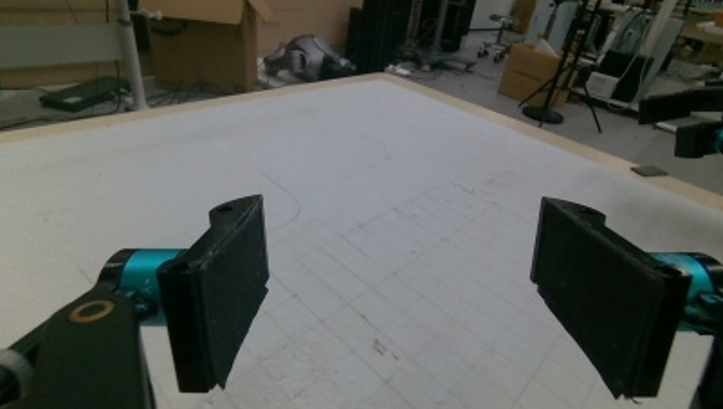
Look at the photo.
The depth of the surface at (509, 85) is 2.88 m.
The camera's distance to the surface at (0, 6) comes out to 1.53 m.
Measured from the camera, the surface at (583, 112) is 2.86 m away.
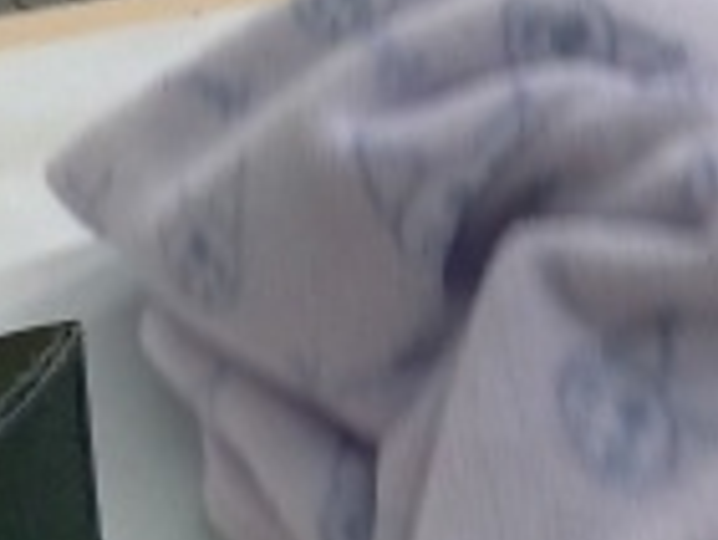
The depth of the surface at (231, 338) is 0.21 m.
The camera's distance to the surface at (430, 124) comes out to 0.19 m.
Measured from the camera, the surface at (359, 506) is 0.20 m away.
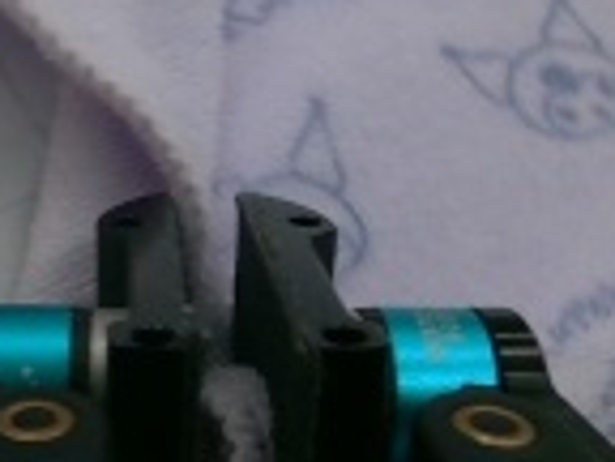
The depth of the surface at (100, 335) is 0.08 m.
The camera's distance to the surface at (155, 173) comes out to 0.10 m.
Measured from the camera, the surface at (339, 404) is 0.08 m away.
